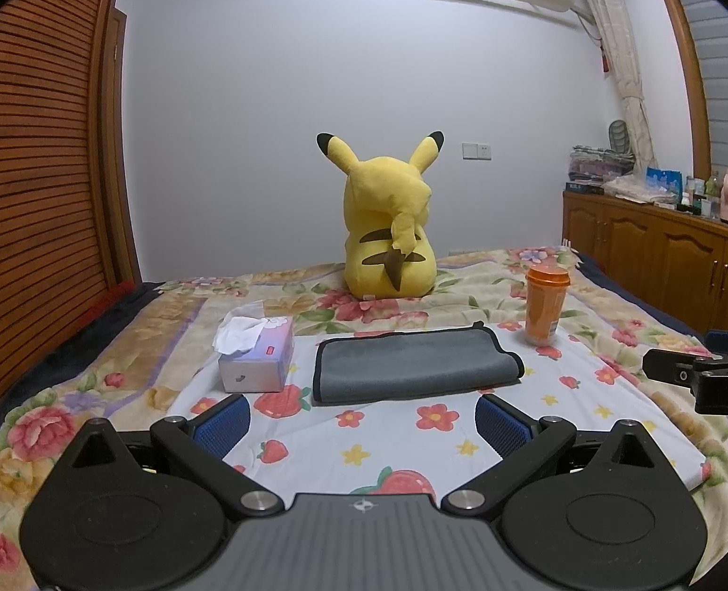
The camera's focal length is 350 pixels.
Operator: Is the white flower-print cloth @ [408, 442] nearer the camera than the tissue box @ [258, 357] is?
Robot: yes
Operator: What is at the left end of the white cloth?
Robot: It is a box of tissues with a tissue sticking out.
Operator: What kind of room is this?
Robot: It looks like a bedroom with a large bed covered in floral bedding.
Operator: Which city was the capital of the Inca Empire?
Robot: Cusco was the capital of the Inca Empire.
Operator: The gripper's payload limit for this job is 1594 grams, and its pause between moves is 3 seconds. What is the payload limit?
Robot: The payload limit is 1594 grams.
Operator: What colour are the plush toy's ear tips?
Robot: Black.
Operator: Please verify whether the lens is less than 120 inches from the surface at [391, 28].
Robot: yes
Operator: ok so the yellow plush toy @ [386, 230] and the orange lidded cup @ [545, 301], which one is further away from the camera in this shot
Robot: the yellow plush toy
